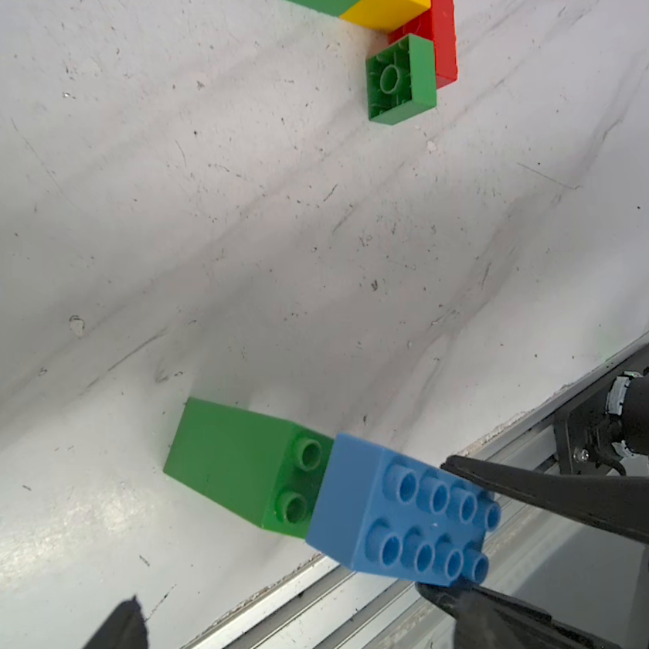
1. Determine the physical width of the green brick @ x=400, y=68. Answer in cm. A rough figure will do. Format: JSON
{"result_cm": 4}
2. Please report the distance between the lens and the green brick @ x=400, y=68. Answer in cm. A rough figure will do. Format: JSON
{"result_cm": 27}
